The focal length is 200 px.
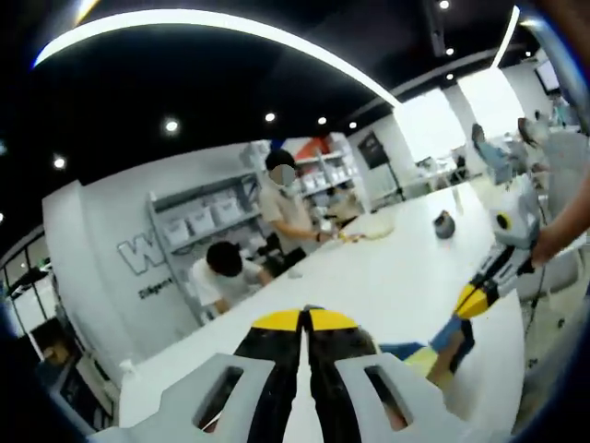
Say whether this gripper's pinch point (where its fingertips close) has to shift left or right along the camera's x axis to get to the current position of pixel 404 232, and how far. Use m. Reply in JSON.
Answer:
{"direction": "right", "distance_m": 0.547}

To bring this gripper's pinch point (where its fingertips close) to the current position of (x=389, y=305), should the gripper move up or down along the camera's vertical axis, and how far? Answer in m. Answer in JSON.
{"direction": "down", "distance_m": 0.163}

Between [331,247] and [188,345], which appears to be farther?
[331,247]

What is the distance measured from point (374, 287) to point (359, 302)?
0.257 feet

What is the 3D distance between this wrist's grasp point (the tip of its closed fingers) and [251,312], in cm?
60.4

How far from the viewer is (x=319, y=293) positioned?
2.108 feet

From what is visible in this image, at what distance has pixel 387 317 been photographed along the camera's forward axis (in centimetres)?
39.4

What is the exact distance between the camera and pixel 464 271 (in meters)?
0.395

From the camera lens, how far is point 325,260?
0.938 metres

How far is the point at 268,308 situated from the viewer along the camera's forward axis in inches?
24.92

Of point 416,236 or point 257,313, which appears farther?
point 416,236

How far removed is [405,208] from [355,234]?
596 mm

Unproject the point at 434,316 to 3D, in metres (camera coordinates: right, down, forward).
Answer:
(0.294, 0.204, 0.317)

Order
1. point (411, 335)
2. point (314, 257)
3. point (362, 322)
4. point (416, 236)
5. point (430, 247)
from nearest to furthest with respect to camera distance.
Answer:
point (411, 335) < point (362, 322) < point (430, 247) < point (416, 236) < point (314, 257)

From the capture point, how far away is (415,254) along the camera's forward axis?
642 mm

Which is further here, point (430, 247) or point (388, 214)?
point (388, 214)

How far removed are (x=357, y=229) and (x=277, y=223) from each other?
0.563 meters

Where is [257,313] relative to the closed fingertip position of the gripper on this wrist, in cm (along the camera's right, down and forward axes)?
(-14.2, 26.4, 49.4)

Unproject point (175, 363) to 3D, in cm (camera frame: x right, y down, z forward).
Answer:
(-36.3, 41.2, 37.6)

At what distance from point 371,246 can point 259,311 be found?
0.592 meters

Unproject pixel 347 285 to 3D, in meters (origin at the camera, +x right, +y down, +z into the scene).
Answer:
(0.161, 0.214, 0.627)

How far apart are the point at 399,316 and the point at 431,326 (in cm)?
9.2

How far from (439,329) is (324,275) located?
0.529 m

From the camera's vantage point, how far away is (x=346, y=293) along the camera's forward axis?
0.575 meters

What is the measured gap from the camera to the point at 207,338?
0.507 meters

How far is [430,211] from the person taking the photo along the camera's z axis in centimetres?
105.3

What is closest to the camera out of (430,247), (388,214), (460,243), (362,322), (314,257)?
(362,322)
